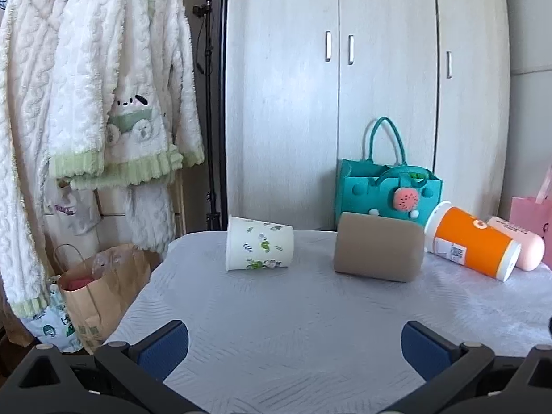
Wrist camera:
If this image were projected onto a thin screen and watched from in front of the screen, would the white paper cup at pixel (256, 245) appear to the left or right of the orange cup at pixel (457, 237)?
left
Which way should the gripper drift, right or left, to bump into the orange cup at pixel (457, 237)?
right
